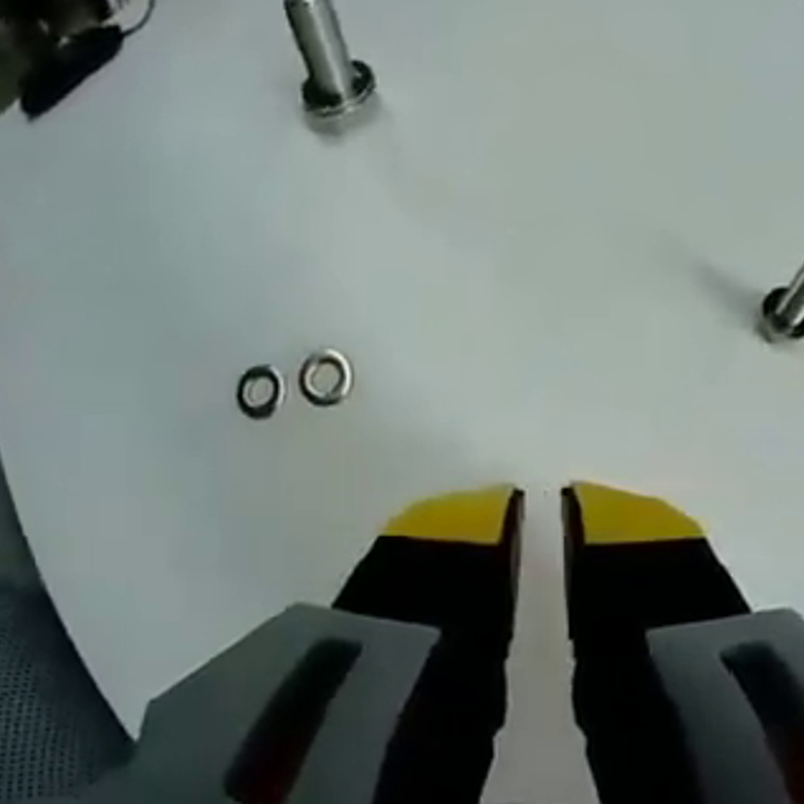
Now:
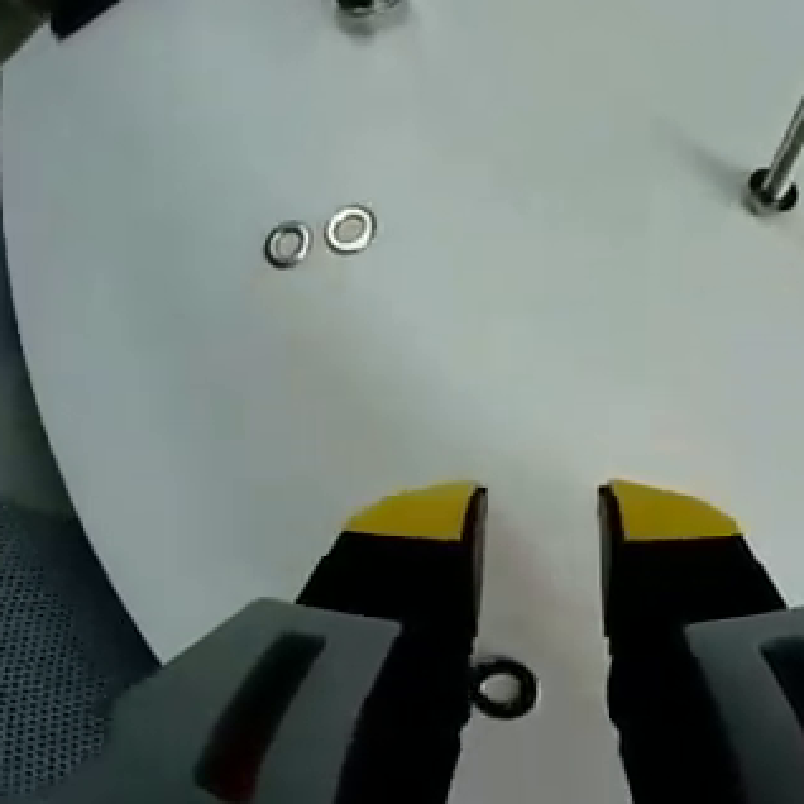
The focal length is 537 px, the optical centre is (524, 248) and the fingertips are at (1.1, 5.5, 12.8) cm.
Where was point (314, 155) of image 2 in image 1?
[284, 282]
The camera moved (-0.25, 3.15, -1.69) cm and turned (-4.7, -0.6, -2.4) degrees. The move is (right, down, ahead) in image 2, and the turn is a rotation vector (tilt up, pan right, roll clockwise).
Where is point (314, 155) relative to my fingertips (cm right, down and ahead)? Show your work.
Same point in image 1: (284, 282)
Lens distortion: too large to triangulate
Estimated depth ≈ 20.3 cm
Right of the camera ≈ -8.5 cm
Down from the camera ≈ -3.8 cm
Offset = (right, down, depth) - fingertips = (-8.5, -3.8, 20.3) - (1.1, 5.5, 12.8) = (-9.6, -9.3, 7.5) cm
Would closing now pinch that exact spot? no
